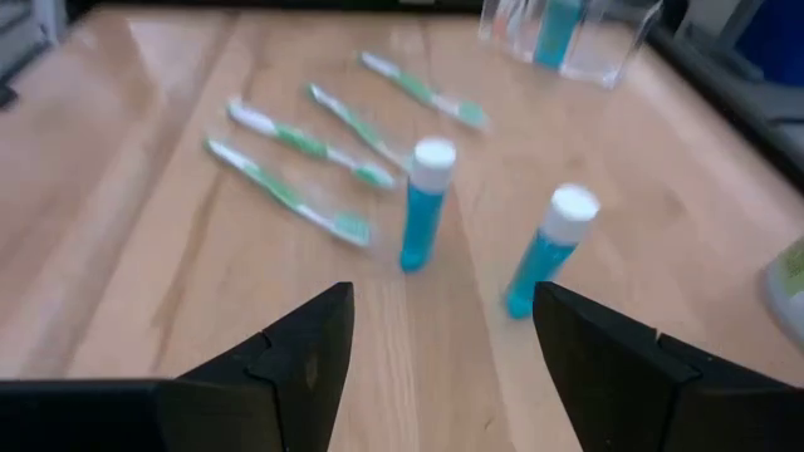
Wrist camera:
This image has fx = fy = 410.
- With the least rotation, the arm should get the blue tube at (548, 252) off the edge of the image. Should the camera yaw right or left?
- left
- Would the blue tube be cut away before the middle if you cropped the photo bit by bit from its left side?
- no
